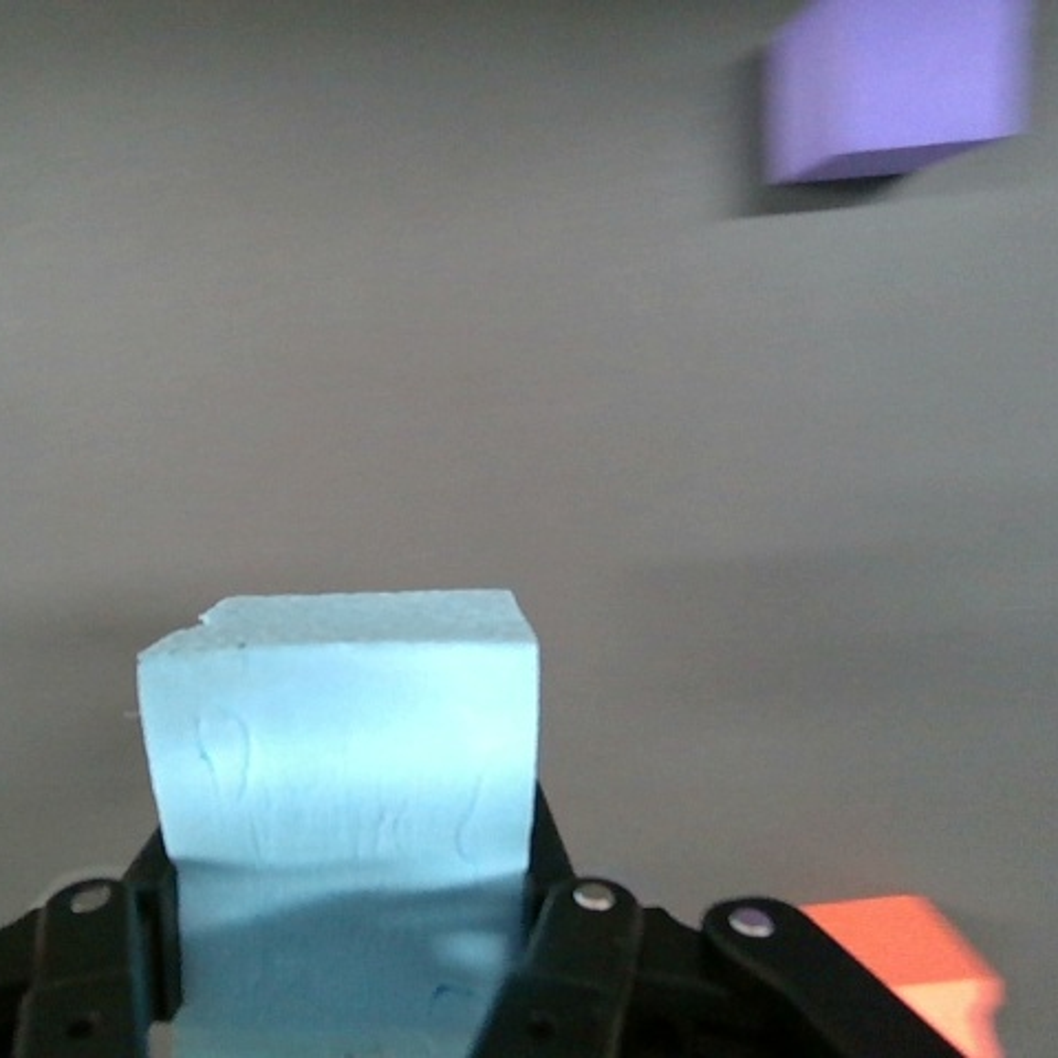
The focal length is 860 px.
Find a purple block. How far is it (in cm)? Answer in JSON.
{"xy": [878, 87], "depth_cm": 31.3}
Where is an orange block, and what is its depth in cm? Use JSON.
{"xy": [898, 937], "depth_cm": 40.4}
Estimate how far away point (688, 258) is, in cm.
37.4
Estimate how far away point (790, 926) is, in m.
0.10
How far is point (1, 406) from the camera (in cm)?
39.3
